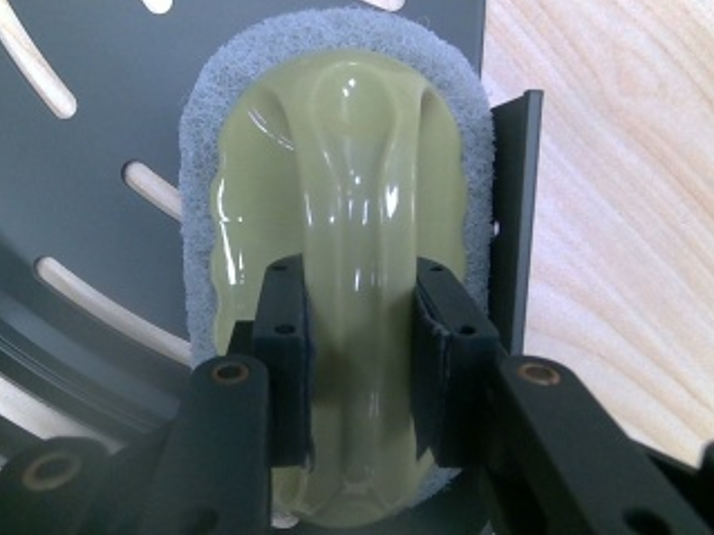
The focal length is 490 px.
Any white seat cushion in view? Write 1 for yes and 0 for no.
0
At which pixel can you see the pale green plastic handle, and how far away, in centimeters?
(359, 209), 8.8 centimeters
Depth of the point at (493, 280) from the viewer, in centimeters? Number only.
11.7
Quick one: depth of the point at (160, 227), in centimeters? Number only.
14.1
